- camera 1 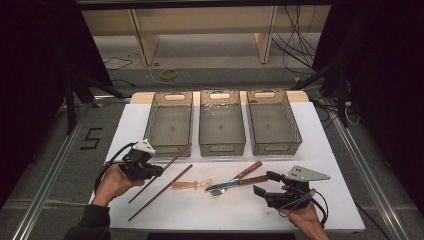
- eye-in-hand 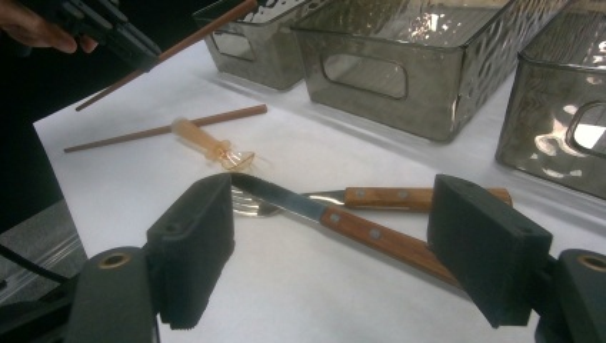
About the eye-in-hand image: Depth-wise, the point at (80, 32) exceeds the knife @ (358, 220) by 81 mm.
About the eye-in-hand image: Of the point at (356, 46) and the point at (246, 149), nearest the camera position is the point at (356, 46).
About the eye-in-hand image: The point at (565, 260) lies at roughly 63 mm from the camera.
